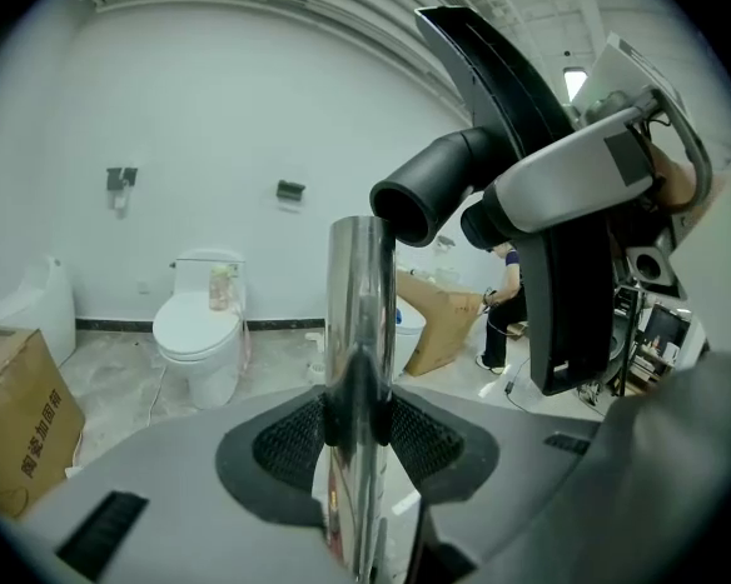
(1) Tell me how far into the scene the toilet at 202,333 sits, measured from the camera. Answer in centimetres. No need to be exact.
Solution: 51 cm.
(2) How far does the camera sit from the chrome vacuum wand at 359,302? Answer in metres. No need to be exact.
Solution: 0.08 m.
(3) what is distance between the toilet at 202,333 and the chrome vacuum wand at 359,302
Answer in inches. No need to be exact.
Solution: 28 in.
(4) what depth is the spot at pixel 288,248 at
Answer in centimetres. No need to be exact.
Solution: 125 cm.
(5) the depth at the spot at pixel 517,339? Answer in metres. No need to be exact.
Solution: 2.28 m.
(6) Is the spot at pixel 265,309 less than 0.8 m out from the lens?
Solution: No.
